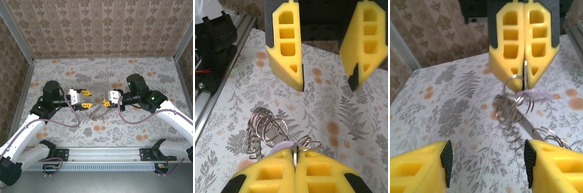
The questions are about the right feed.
- From the tips of the fingers, how far forward along the approach axis is the pale purple key at [534, 94]? No need to be exact.
- 5 cm.
- Estimate how far the pale purple key at [534, 94] sits to the left or right of the gripper tips. No need to be exact.
- Right: 4 cm.
